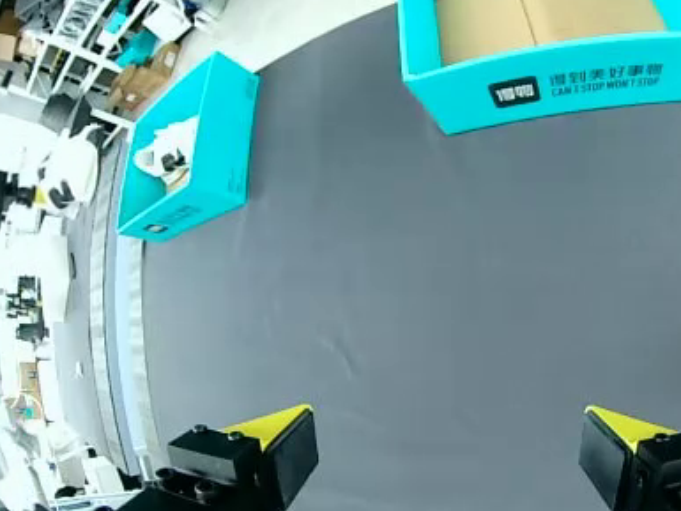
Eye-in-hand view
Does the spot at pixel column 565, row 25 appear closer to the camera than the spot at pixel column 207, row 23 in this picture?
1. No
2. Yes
2

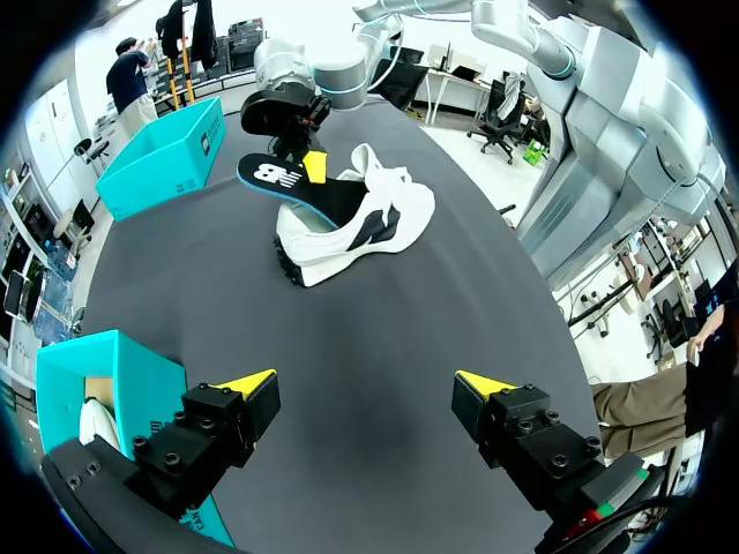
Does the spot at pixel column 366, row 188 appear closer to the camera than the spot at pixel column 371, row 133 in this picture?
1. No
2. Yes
2

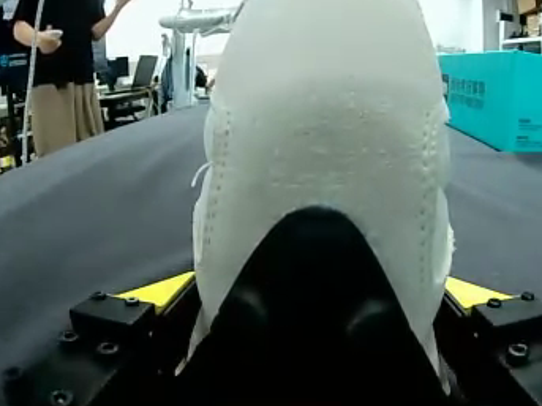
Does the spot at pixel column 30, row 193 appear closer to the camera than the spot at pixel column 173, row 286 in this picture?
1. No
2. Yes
1

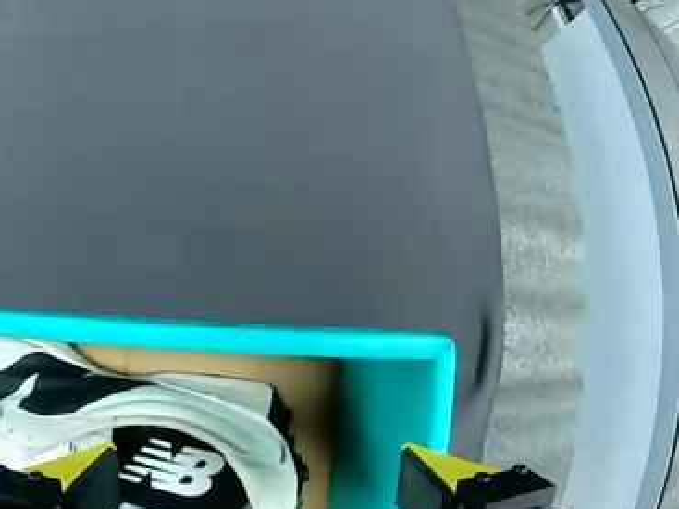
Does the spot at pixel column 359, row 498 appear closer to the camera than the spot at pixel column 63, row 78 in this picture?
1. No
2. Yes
2

